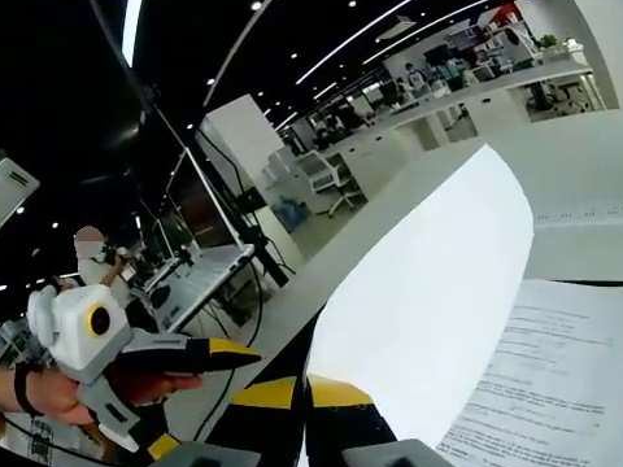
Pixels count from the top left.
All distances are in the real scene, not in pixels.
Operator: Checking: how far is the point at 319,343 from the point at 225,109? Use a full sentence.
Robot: The point at 225,109 lies at a distance from the point at 319,343 of about 5.04 m.
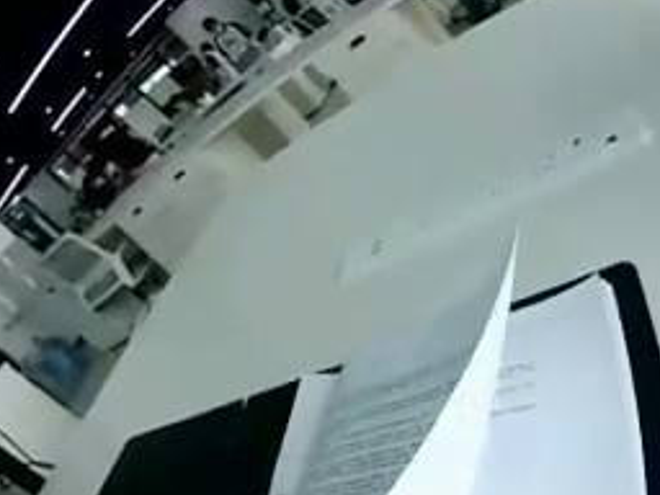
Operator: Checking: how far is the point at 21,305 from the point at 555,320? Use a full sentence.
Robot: The point at 555,320 lies at a distance from the point at 21,305 of about 4.17 m.
